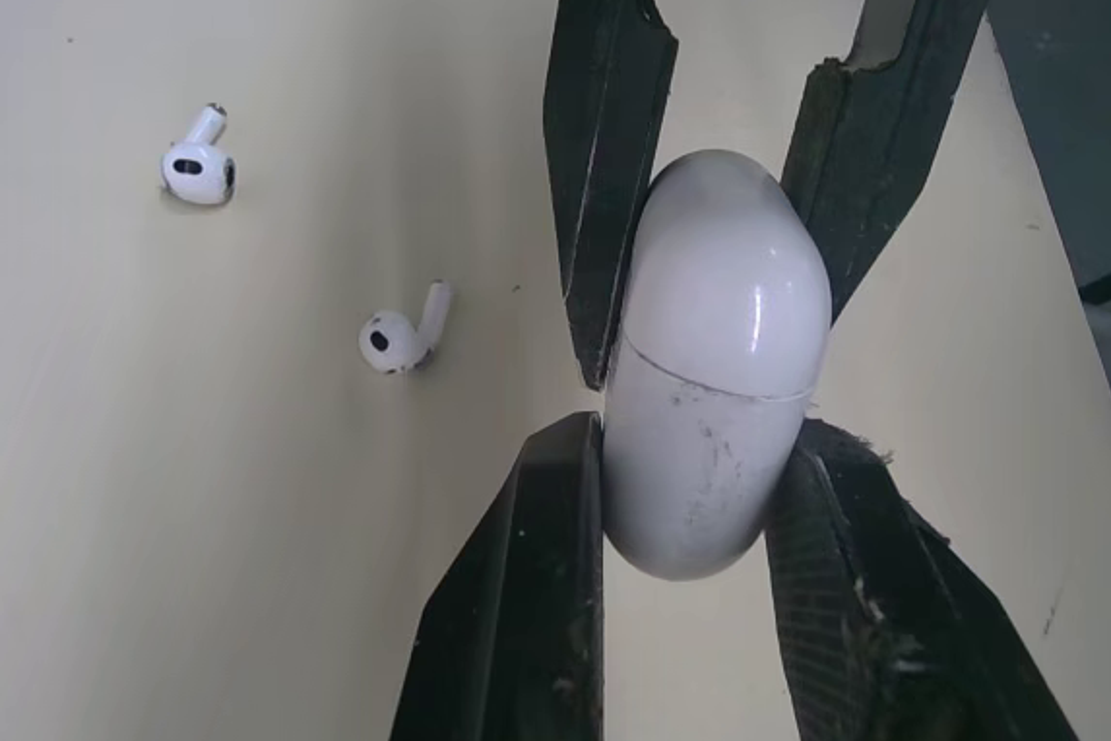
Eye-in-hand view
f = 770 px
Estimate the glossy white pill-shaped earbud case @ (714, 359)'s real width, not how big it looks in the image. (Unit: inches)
0.8
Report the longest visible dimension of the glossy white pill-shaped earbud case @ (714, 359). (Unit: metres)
0.047
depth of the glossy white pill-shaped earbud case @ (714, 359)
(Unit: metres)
0.072
